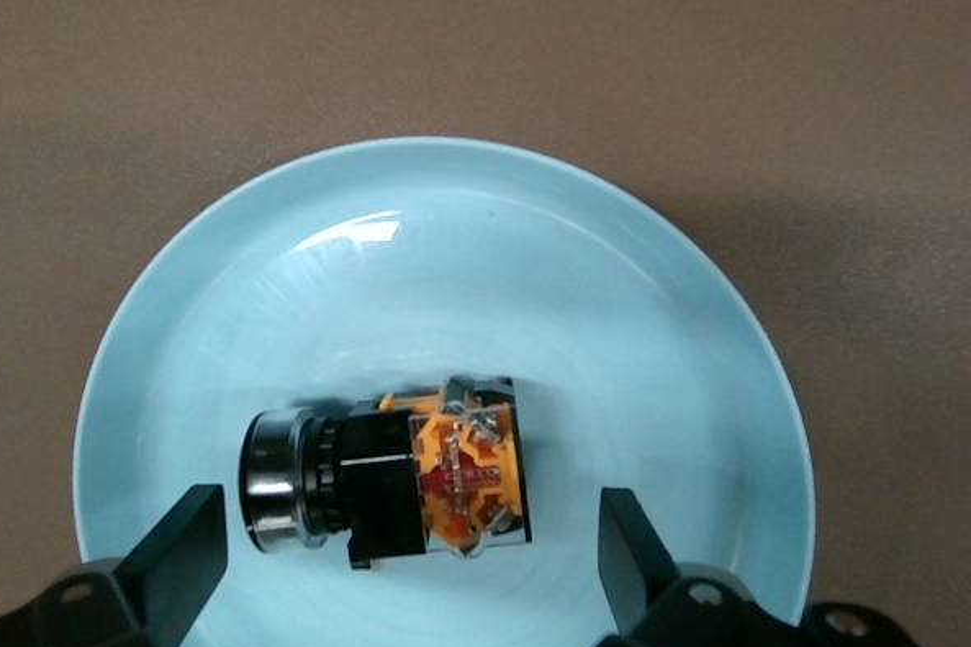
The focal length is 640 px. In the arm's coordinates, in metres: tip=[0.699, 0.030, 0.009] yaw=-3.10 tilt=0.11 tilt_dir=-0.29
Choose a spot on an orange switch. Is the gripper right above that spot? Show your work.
Orange switch: pixel (400, 477)
Where the gripper would land: (412, 522)
Gap right in the picture: about 0.001 m
Gap up in the picture: about 0.018 m
Picture right, in the arm's axes = (cos(yaw), sin(yaw)) = (cos(-3.10), sin(-3.10)) = (-0.999, -0.042)
Picture up, in the arm's axes = (-sin(yaw), cos(yaw)) = (0.042, -0.999)
Move = gap right * picture right + gap up * picture up = 0.001 * (-0.999, -0.042) + 0.018 * (0.042, -0.999) = (0.000, -0.018) m
New position = tip + move = (0.699, 0.030) + (0.000, -0.018) = (0.699, 0.012) m
Length of the move = sqrt(0.000^2 + (-0.018)^2) = 0.018 m
Lined up (within 0.02 m)? 0.018 < 0.02, so yes
